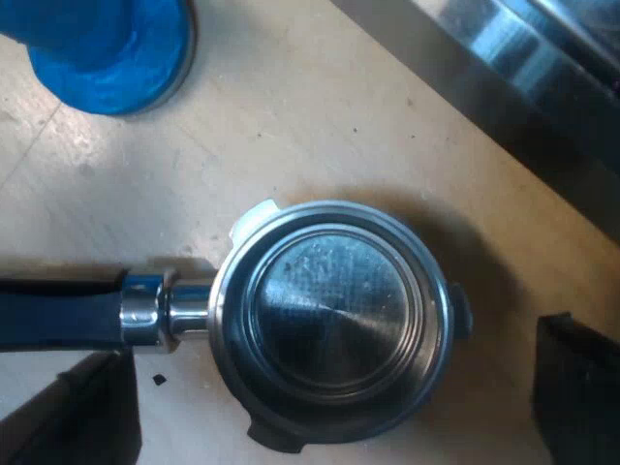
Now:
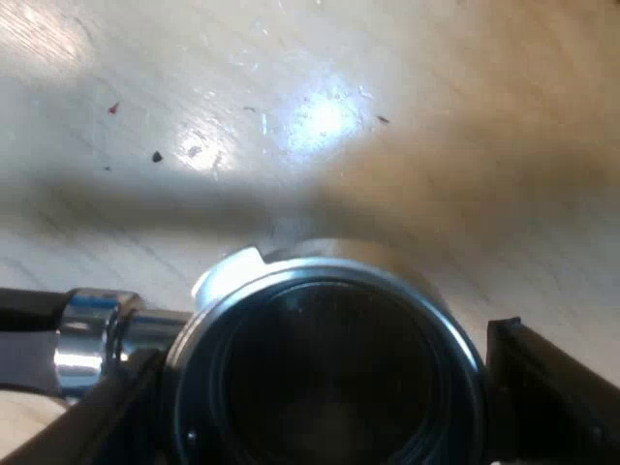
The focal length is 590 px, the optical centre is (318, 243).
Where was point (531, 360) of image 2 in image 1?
on the gripper
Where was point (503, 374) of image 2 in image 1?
on the gripper
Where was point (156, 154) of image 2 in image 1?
[158, 377]
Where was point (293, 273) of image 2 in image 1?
moved
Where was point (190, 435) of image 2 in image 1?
on the gripper
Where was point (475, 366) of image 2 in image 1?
on the gripper
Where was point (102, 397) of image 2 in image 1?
on the gripper
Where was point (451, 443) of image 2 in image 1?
on the gripper
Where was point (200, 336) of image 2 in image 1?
on the gripper
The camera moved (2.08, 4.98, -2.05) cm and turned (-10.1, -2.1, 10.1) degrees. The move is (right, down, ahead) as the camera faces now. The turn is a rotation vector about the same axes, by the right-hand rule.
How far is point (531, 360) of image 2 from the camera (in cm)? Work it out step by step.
In image 1: it moves with the camera, so can't triangulate
Depth: about 9.5 cm
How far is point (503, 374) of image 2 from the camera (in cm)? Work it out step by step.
In image 1: it moves with the camera, so can't triangulate
Depth: about 10.7 cm
